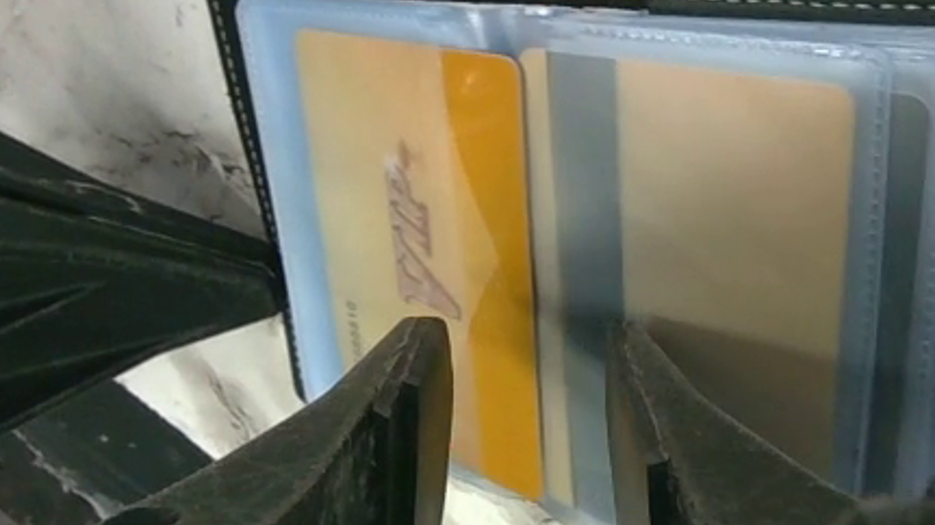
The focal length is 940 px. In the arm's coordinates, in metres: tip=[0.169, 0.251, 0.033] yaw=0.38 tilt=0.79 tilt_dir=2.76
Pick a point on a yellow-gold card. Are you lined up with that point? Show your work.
Yellow-gold card: pixel (408, 105)
Going straight down, the gripper lands at: (572, 310)
Gap right in the picture: about -0.034 m
Gap up in the picture: about 0.032 m
Picture right, in the arm's axes = (cos(yaw), sin(yaw)) = (cos(0.38), sin(0.38)) = (0.929, 0.371)
Picture up, in the arm's axes = (-sin(yaw), cos(yaw)) = (-0.371, 0.929)
Move = gap right * picture right + gap up * picture up = -0.034 * (0.929, 0.371) + 0.032 * (-0.371, 0.929) = (-0.043, 0.017) m
New position = tip + move = (0.169, 0.251) + (-0.043, 0.017) = (0.126, 0.268) m
Distance to move = sqrt((-0.043)^2 + 0.017^2) = 0.046 m
Lined up (within 0.02 m)? 0.046 >= 0.02, so no
